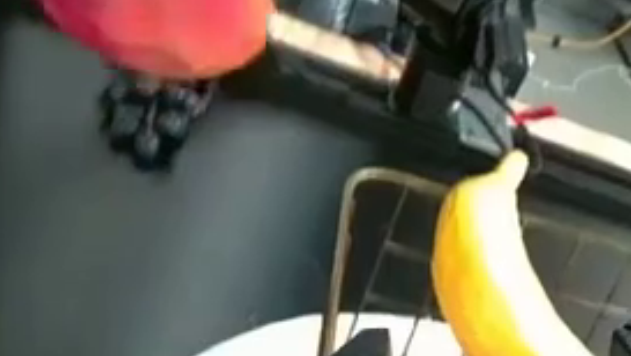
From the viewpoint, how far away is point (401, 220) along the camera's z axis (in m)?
0.530

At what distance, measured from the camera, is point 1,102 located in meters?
0.514

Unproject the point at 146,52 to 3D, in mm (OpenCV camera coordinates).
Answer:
(-45, -35, 225)

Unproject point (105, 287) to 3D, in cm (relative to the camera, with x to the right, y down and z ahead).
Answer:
(-10.4, 5.7, 40.2)

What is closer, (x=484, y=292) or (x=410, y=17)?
(x=484, y=292)

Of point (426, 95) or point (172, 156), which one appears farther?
point (426, 95)

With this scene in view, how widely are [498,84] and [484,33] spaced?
0.171 ft

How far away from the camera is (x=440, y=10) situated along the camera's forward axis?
57.8cm

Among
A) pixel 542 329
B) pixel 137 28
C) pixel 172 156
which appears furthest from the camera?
pixel 172 156

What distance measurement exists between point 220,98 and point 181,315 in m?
0.241

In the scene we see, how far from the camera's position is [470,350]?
27.3 cm

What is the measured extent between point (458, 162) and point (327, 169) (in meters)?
0.128

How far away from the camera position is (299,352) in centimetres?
39.4

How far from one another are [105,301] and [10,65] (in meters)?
0.233

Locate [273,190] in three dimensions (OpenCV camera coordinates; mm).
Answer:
(-25, 9, 517)

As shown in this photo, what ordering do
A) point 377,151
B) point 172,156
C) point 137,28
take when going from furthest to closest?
1. point 377,151
2. point 172,156
3. point 137,28

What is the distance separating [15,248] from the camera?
1.342 feet

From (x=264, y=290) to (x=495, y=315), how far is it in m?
0.193

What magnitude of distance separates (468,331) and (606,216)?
0.409 metres

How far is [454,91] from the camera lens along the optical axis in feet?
2.013

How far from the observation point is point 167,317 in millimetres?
396

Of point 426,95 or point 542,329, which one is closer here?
point 542,329

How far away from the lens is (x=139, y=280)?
1.357 ft
